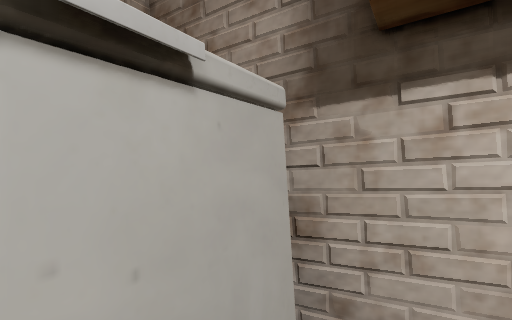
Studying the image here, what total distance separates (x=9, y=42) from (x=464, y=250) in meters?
0.86

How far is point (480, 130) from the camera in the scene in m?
0.63

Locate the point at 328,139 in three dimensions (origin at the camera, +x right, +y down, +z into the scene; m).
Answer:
(0.210, -0.059, 0.804)

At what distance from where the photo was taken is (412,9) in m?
0.62

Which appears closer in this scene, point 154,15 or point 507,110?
point 507,110

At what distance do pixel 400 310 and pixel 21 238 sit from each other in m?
0.82

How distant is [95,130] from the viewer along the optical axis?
26.6 cm

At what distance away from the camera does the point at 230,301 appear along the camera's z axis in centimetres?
43.0

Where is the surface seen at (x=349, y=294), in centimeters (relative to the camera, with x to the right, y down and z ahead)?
(26.4, 38.0, 78.3)

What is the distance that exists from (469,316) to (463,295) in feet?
0.16

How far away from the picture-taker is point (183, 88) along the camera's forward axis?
0.37 metres

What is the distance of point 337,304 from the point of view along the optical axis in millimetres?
800

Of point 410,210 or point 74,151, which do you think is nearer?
point 74,151

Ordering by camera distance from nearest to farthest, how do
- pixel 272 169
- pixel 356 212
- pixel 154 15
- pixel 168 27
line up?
pixel 168 27 < pixel 272 169 < pixel 356 212 < pixel 154 15

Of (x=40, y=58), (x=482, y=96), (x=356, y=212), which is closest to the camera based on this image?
(x=40, y=58)

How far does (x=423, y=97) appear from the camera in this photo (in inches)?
26.63

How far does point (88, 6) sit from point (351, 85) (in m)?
0.68

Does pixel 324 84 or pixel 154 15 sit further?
pixel 154 15

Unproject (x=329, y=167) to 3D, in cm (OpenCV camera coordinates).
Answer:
(21.3, 2.2, 80.5)

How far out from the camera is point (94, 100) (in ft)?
0.88

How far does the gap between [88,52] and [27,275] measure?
20.6cm

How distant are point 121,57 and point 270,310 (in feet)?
1.62

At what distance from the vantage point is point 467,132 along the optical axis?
638 mm
